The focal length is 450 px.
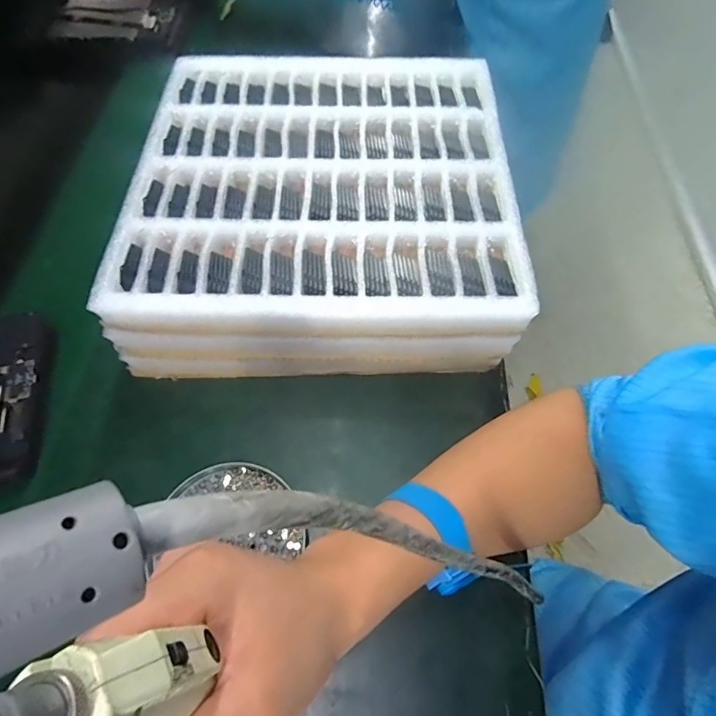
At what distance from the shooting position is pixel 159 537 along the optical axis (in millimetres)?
72

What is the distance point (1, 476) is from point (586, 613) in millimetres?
526

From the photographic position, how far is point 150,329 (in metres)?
0.358

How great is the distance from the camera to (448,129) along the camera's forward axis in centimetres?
43.9

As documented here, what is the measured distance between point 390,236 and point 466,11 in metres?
0.528

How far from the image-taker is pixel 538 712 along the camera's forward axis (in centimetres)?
29.4

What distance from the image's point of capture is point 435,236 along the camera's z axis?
1.229ft

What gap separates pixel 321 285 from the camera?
1.150ft

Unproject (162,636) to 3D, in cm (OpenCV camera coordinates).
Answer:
(-6.2, 8.9, 14.2)

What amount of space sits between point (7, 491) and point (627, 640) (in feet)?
1.631

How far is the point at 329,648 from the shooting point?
0.215m

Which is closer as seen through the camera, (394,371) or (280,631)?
(280,631)

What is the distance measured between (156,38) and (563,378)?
1117mm

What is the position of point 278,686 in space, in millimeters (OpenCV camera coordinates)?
(-33, 137, 187)

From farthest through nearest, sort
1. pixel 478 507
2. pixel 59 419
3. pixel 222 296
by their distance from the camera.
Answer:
pixel 59 419, pixel 222 296, pixel 478 507

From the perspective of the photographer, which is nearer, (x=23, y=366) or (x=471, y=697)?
(x=471, y=697)

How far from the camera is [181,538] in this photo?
7.5 centimetres

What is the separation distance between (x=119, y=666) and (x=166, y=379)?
0.320 m

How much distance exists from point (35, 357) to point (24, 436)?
77mm

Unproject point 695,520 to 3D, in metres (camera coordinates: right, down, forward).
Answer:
(0.175, 0.084, 0.232)

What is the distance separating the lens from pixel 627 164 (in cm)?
186.6

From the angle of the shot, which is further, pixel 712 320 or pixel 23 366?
pixel 712 320

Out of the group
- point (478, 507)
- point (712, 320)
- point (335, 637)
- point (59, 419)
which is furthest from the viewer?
point (712, 320)
